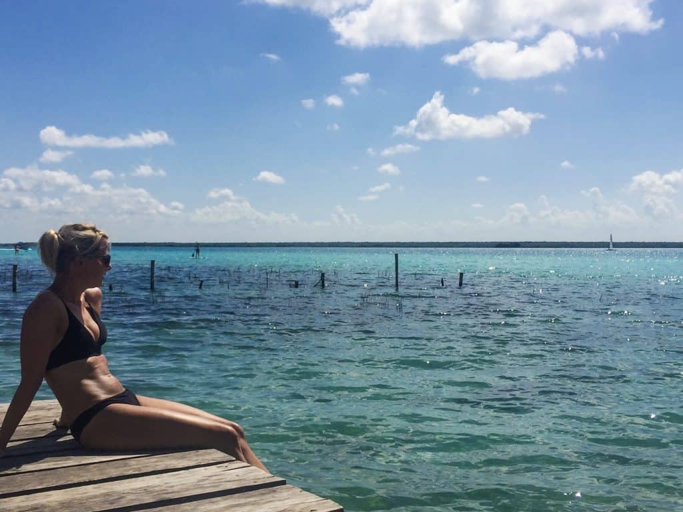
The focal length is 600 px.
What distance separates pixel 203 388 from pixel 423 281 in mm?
44432

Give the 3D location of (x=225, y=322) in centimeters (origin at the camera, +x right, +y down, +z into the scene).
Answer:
(-461, 263, 2355)

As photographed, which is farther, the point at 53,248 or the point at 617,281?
the point at 617,281

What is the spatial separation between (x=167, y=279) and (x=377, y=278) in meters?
20.2

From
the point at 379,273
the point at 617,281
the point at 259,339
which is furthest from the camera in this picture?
the point at 379,273

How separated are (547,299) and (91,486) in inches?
1401

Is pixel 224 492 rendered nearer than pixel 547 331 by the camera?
Yes

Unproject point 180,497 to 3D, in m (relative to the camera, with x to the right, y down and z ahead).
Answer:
(-0.92, 1.38, 3.41)

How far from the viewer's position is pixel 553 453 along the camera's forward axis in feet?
27.8

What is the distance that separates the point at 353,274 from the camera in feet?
225

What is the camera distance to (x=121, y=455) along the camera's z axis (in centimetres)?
421

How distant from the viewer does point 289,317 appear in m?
25.7

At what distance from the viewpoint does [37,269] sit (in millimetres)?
69500

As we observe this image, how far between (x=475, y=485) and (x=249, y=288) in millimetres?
37391

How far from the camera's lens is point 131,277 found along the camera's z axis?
185ft

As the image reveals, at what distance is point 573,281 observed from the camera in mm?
56531

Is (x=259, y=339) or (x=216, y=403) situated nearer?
(x=216, y=403)

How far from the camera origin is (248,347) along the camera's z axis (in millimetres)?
17656

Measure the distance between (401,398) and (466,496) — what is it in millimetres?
4481

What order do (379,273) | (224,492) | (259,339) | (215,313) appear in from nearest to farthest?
(224,492) → (259,339) → (215,313) → (379,273)

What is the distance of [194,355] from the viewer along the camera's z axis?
16156mm

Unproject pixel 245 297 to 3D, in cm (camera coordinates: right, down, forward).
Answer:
(-578, 250, 3569)

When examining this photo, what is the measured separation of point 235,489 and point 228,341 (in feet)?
50.5
